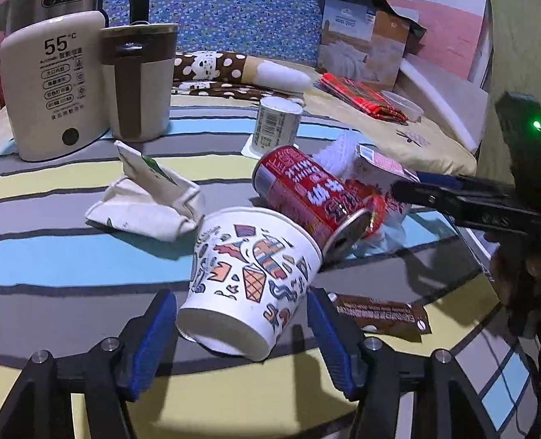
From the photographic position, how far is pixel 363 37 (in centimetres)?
96.7

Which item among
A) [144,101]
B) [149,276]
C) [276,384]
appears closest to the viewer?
[276,384]

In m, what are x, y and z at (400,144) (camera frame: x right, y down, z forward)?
(0.400, -0.227, 0.694)

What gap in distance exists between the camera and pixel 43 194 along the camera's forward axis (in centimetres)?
16.6

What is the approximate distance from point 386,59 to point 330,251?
135.8 cm

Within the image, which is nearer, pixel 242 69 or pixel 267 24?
pixel 242 69

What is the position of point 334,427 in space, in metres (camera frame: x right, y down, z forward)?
(0.038, 0.108, 0.100)

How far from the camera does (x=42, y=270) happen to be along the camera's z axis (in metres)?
0.120

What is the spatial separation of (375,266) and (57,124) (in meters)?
0.338

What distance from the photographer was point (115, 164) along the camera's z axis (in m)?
0.219

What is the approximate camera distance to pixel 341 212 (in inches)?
6.23

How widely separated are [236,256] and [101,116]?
0.836 feet

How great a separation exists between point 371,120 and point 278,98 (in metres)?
0.660

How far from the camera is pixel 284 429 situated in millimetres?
96

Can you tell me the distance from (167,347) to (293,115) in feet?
0.757

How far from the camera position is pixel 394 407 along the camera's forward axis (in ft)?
0.159

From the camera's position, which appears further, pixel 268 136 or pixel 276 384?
pixel 268 136

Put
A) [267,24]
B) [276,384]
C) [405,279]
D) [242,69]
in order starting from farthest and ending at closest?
[267,24]
[242,69]
[405,279]
[276,384]

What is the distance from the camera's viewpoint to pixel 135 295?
0.432 feet

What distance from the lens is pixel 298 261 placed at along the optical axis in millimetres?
134

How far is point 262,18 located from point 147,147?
1312mm

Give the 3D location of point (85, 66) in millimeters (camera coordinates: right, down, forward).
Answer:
(-185, -162, 179)

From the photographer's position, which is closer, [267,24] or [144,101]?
[144,101]
